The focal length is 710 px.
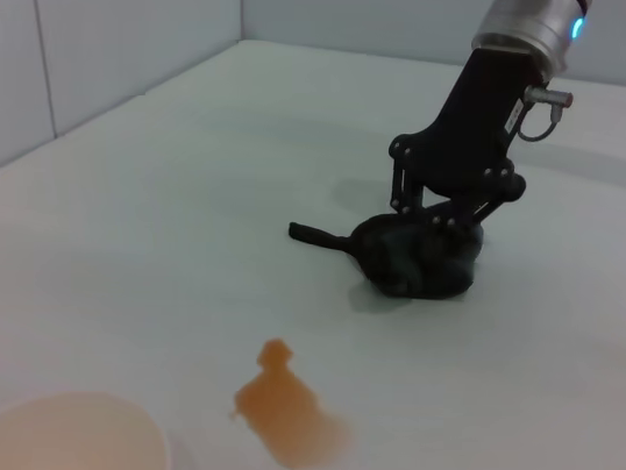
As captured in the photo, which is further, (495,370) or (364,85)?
(364,85)

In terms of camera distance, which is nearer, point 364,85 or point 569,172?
point 569,172

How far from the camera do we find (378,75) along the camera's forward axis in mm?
832

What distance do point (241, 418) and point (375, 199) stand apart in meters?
0.26

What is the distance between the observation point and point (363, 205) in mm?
551

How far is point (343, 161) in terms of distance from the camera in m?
0.62

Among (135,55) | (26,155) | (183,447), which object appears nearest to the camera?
(183,447)

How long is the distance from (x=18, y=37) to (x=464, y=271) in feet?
1.29

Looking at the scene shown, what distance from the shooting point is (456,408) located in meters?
0.37

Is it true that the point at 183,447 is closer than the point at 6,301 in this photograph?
Yes

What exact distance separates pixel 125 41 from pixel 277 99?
0.537 ft

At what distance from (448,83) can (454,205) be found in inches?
16.03

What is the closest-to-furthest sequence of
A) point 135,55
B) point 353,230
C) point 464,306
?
point 464,306, point 353,230, point 135,55

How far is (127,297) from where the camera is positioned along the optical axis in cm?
43.3

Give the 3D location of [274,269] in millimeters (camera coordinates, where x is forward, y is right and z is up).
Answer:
(467, -26, -23)

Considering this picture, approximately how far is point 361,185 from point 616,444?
0.29 metres

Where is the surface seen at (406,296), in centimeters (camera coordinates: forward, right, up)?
(44.7, 5.9, -3.8)

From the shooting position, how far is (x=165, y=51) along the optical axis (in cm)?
77.0

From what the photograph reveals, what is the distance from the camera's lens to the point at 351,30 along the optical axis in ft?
2.92

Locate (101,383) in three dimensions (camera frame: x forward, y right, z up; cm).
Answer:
(36.7, -11.0, -7.7)

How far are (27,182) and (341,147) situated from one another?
10.66 inches

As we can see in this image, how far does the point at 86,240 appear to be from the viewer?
48.6 cm

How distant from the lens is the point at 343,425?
35.2 cm
